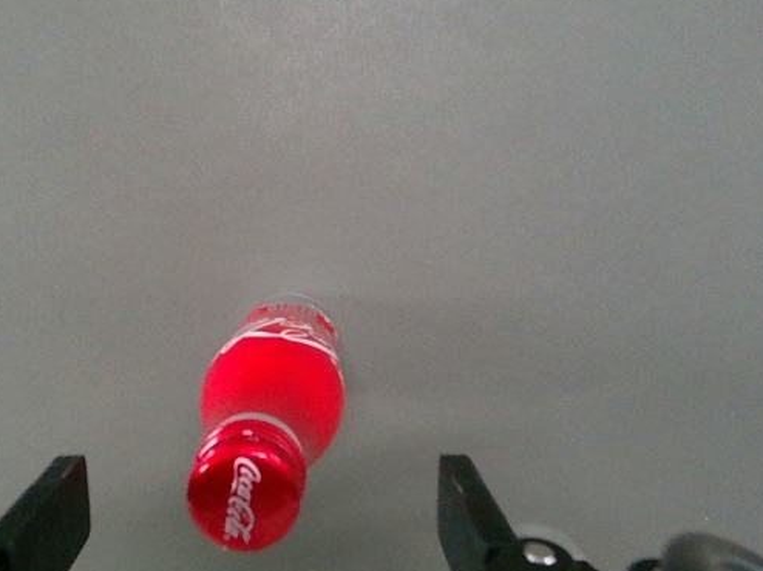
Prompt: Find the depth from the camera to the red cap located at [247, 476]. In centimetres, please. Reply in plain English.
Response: The red cap located at [247, 476] is at a depth of 13.0 centimetres.

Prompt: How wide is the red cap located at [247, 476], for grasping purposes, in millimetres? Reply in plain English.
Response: The red cap located at [247, 476] is roughly 25 millimetres across.

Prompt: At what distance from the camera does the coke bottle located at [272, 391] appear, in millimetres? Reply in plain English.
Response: The distance from the camera to the coke bottle located at [272, 391] is 174 millimetres.

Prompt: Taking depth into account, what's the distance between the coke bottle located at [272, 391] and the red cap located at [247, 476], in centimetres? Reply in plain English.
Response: The distance separating the coke bottle located at [272, 391] and the red cap located at [247, 476] is roughly 4.5 centimetres.

